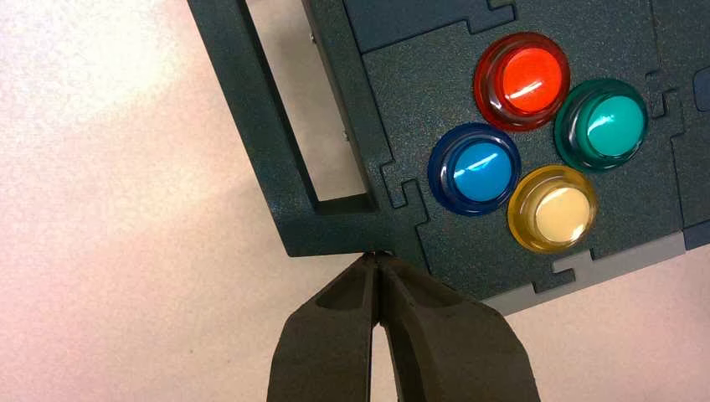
Along the viewing direction, how far away is point [196, 340]?
=> 8.3 in
Along the viewing direction, how far away is point [256, 218]?
=> 8.0 in
Along the viewing direction, how far away is point [616, 339]?
=> 9.2 in
